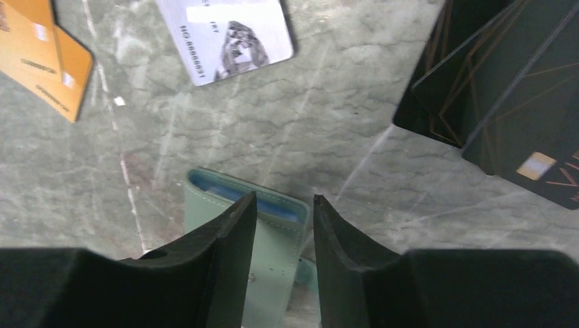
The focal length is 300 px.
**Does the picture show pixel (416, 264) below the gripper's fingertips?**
yes

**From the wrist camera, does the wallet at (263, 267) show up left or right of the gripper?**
left

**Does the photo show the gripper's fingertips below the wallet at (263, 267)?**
no

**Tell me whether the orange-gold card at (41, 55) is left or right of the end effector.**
left

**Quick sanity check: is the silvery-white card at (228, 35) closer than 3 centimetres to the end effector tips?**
no

